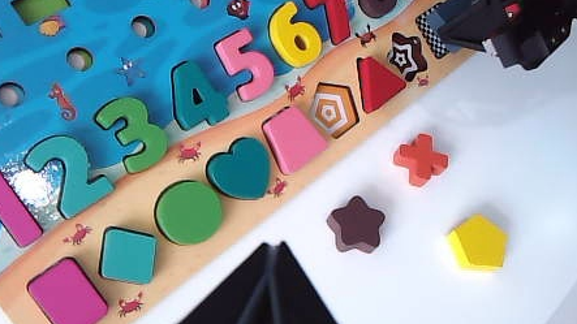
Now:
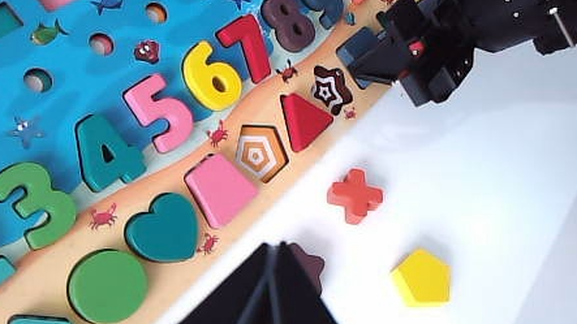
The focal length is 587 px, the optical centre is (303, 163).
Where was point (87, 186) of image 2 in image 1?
[178, 124]
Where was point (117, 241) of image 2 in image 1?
[199, 175]
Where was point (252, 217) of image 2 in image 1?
[320, 169]
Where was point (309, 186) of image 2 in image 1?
[376, 146]
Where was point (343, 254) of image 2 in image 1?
[403, 212]
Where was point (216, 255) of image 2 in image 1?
[284, 199]
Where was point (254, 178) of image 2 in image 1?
[326, 133]
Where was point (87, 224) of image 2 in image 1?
[176, 157]
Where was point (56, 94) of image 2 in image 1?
[158, 40]
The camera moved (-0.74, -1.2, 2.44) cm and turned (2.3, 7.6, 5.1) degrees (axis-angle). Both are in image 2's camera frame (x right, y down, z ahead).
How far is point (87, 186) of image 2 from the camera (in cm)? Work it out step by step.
Match in image 1: (178, 124)
Lens distortion: small
With the camera's turn undone = (178, 124) rotated by (-2.3, -7.6, -5.1) degrees = (92, 162)
Parallax in y = 162 - 186 = -24 px
Pixels from centre = 162 - 163 = -1 px
Depth = (focal length * move down - pixels from centre * move ahead) / parallax = (587 * (-1.2) - (-1) * 2.44) / (-24) = (-704.4 - (-2.44)) / (-24) = -701.96 / (-24) = 29.2 cm
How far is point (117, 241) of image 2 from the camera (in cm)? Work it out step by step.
Match in image 1: (199, 175)
Lens distortion: small
With the camera's turn undone = (199, 175) rotated by (-2.3, -7.6, -5.1) degrees = (119, 212)
Parallax in y = 212 - 241 = -29 px
Pixels from centre = 212 - 163 = 49 px
Depth = (focal length * move down - pixels from centre * move ahead) / parallax = (587 * (-1.2) - 49 * 2.44) / (-29) = (-704.4 - 119.56) / (-29) = -823.96 / (-29) = 28.4 cm
